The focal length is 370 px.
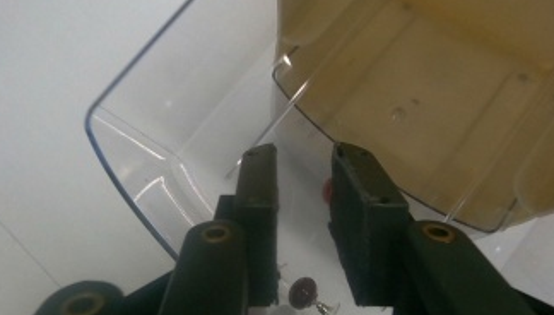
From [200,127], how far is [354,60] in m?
0.117

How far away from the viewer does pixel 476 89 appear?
0.827ft

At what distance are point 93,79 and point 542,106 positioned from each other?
0.316 meters

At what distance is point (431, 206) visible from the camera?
8.88 inches

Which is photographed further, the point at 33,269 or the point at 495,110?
the point at 495,110

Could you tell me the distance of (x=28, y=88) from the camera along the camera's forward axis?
26.9 cm

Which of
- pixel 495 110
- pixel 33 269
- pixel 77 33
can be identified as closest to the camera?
pixel 33 269

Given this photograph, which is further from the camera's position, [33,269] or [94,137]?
[94,137]

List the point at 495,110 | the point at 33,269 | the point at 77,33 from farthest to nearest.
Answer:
1. the point at 77,33
2. the point at 495,110
3. the point at 33,269

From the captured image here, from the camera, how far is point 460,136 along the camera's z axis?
241 mm

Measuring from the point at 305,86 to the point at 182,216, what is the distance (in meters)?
0.118

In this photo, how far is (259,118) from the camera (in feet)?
0.861

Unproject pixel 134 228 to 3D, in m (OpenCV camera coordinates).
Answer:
(-0.090, 0.045, 0.234)

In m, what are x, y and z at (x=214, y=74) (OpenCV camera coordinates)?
(-0.046, -0.062, 0.275)

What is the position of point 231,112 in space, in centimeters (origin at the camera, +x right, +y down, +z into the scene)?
(-3.2, -3.2, 26.4)

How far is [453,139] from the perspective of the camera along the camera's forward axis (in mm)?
240

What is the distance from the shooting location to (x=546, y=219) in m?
0.240

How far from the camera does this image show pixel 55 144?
0.253m

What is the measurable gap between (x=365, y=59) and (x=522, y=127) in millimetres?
111

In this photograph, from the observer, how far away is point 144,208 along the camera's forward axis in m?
0.239

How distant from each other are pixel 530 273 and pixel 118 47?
1.058 feet

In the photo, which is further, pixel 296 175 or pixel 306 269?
pixel 296 175

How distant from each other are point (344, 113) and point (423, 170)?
0.199 ft
